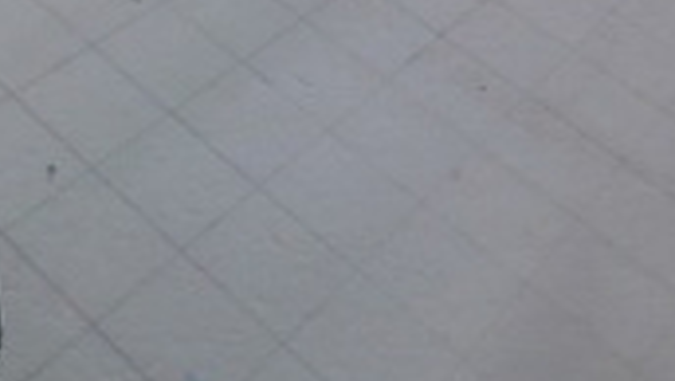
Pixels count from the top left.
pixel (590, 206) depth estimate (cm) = 17
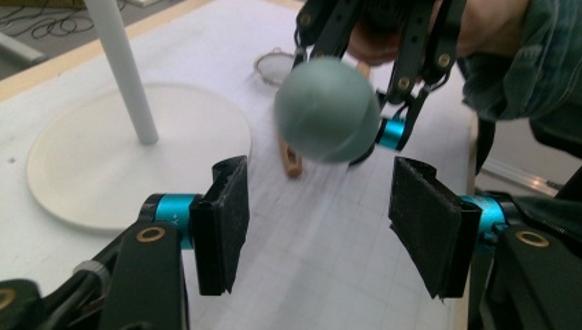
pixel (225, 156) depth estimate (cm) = 30
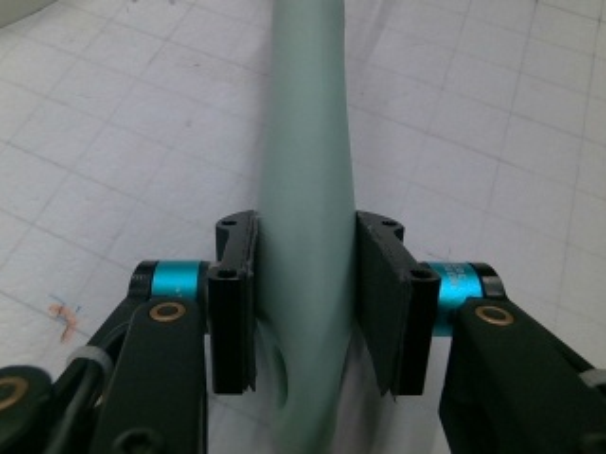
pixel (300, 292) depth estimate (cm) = 8
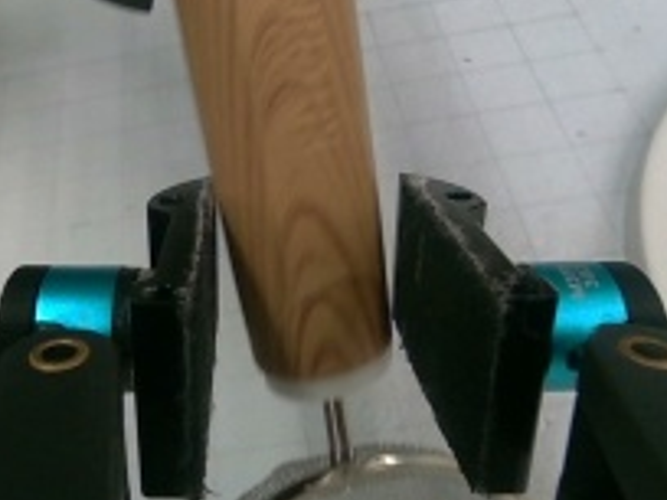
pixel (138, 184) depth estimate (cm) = 23
